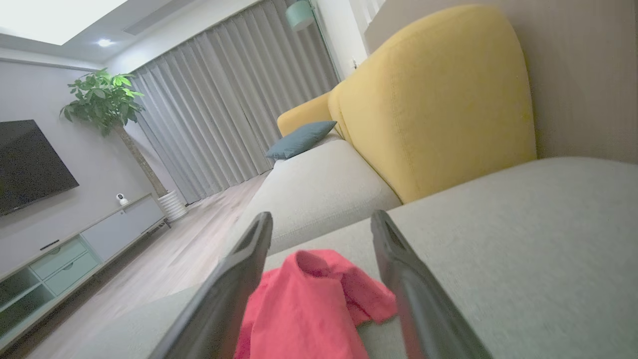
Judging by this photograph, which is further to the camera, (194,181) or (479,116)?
(194,181)

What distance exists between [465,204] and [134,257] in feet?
10.067

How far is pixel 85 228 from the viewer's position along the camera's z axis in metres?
2.035

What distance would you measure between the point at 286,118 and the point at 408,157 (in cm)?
244.9

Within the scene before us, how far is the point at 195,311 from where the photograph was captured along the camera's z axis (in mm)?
65

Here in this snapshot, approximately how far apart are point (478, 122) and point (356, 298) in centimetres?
46.6

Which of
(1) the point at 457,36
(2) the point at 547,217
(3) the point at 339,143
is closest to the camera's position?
(2) the point at 547,217

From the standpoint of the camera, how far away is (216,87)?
3452 millimetres

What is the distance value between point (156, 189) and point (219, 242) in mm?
2034

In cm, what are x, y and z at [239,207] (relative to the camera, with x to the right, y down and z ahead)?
(-81.2, 7.8, 251.5)

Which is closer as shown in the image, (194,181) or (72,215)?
(72,215)

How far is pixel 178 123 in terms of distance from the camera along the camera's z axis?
361.5cm

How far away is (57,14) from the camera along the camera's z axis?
218.4 cm

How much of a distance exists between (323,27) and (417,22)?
9.613 feet

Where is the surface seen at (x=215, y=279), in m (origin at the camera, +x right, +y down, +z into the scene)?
(-0.031, 0.024, 0.073)

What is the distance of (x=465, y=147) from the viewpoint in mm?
523

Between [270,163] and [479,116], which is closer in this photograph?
[479,116]

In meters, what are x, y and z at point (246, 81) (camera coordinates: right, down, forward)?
(-1.017, -1.660, 3.437)

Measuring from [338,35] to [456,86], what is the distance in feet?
7.286

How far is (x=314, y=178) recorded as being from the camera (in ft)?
3.040

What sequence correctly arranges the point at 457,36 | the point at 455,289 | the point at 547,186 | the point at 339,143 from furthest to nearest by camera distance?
the point at 339,143 → the point at 457,36 → the point at 547,186 → the point at 455,289

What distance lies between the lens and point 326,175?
2.994ft

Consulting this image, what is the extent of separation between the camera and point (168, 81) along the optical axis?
134.80 inches
